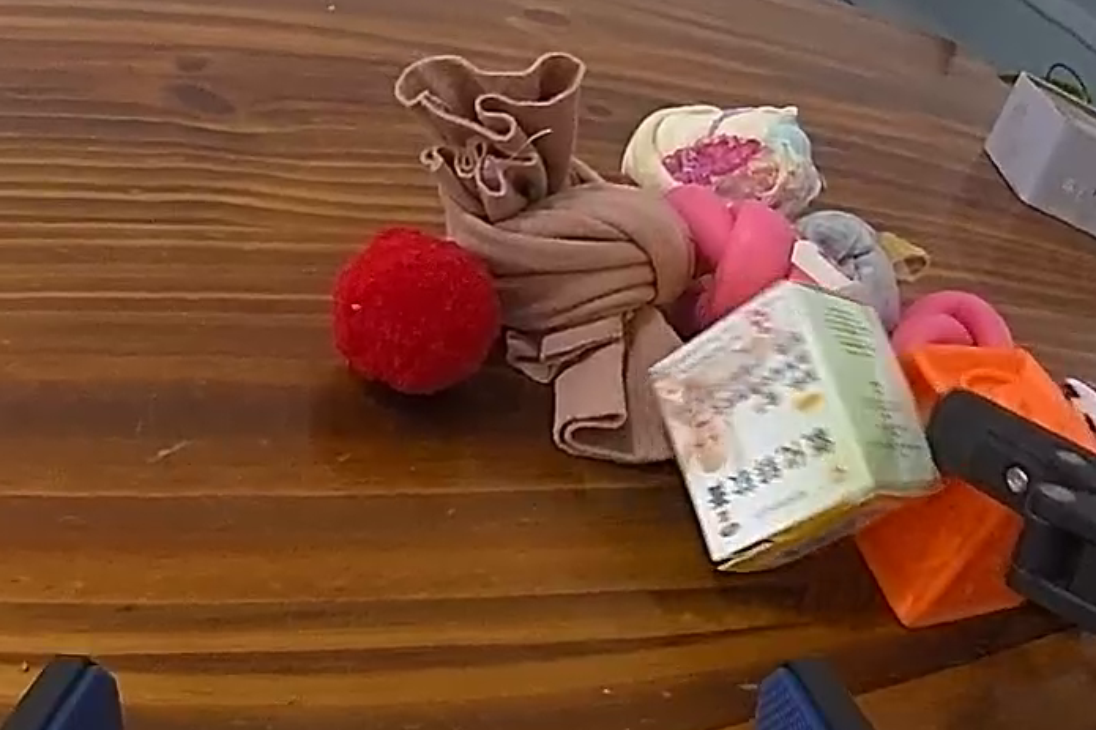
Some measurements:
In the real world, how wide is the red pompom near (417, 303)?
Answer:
Maybe 1.6in.
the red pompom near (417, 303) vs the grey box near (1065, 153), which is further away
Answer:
Looks like the grey box.
